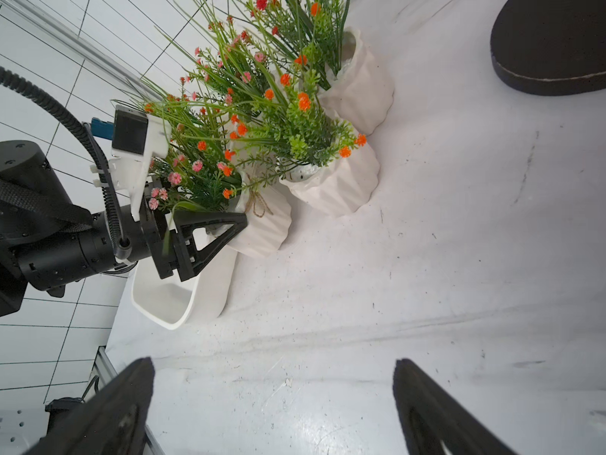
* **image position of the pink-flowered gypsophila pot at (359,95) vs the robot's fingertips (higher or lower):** higher
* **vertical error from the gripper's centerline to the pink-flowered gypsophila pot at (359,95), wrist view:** up 84 millimeters
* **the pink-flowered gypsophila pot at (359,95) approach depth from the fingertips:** 230 millimeters
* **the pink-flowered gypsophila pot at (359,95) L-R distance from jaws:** right 88 millimeters
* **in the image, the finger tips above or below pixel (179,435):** above
